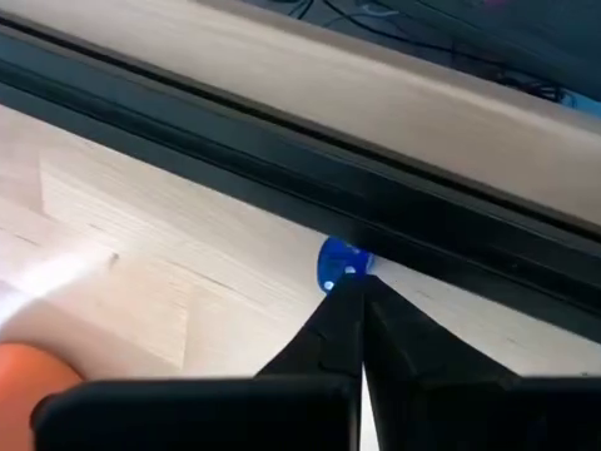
Guess how far the tiny blue die at <343, 261> is from the lens. In mm, please.
Answer: about 118 millimetres
Estimate how far from the lens the spot at <197, 273> is. In mm, please.
Answer: about 145 millimetres
From the camera, how far is the spot at <364, 119>, in mm?
Answer: about 101 millimetres
Compute the depth of the spot at <332, 25> in camera coordinates. In mm, please.
Answer: about 95 millimetres
How far off is the spot at <53, 149> from whoever took this picture, in mm?
Answer: about 145 millimetres
I'd like the distance from the camera to the spot at <80, 78>. In mm, please.
Answer: about 116 millimetres
